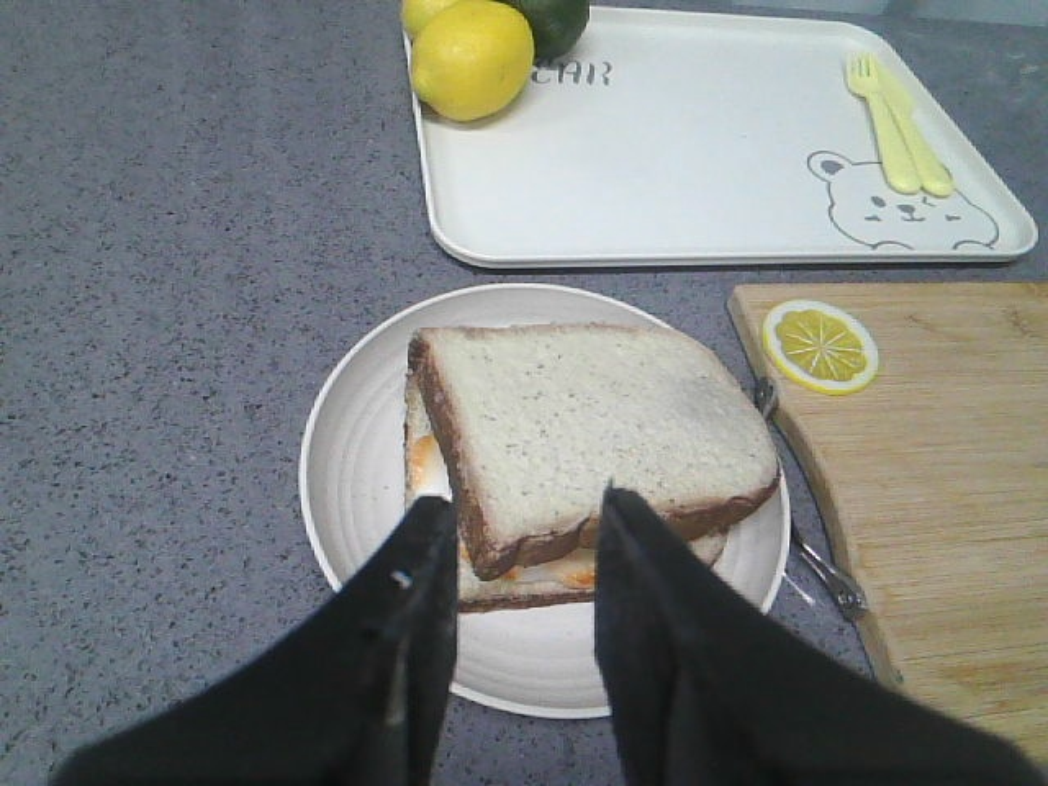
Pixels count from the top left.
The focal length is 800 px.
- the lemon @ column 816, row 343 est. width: 6 centimetres
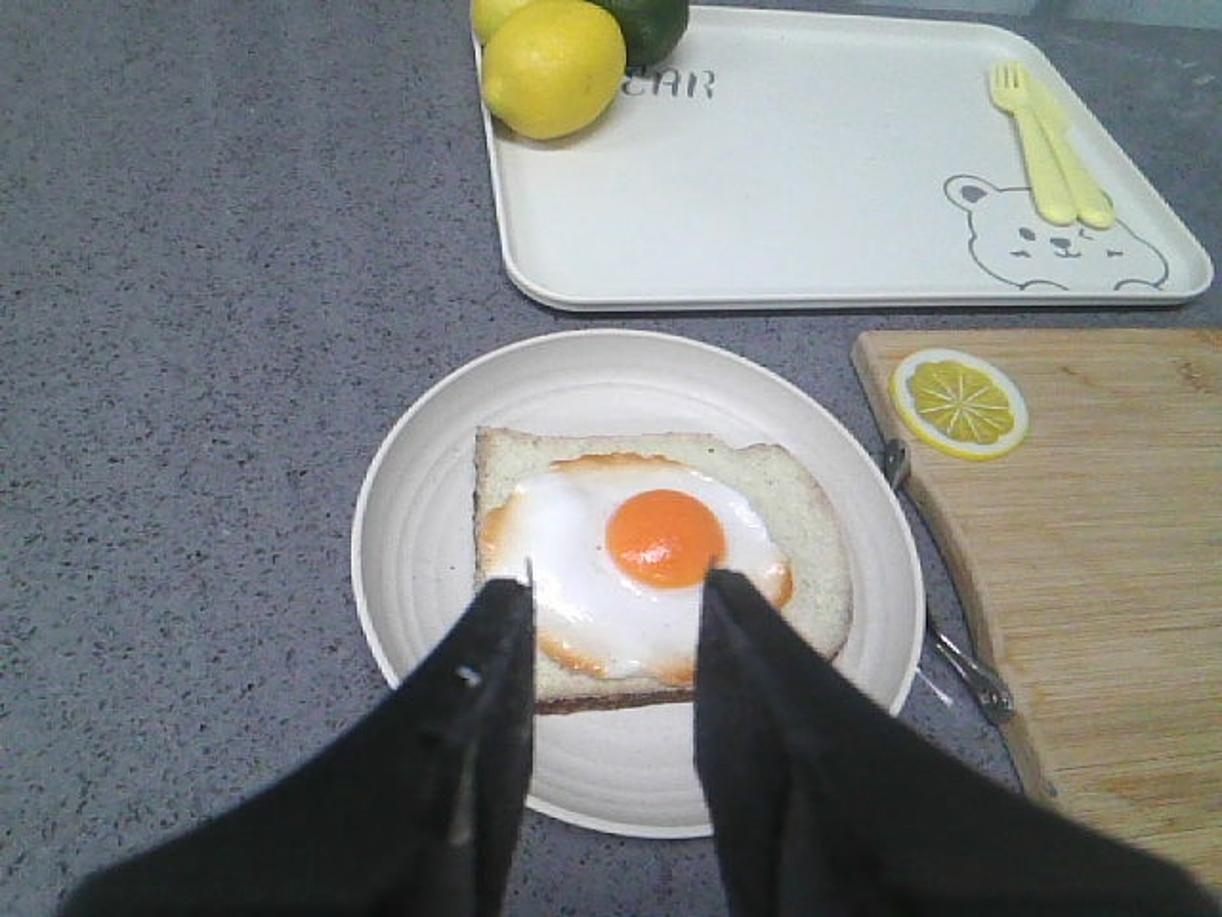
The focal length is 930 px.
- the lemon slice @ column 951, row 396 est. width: 6 centimetres
